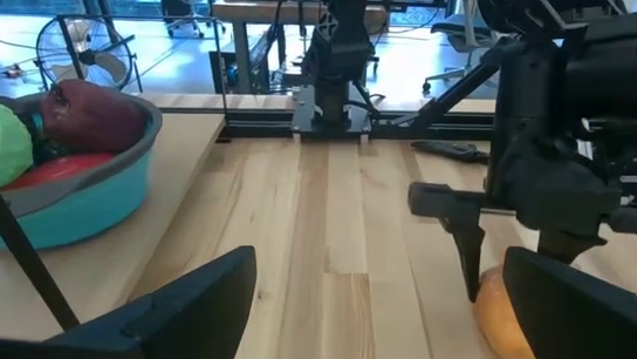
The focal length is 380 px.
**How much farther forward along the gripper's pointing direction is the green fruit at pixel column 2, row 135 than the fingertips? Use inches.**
7.0 inches.

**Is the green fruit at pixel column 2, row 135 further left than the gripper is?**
Yes.

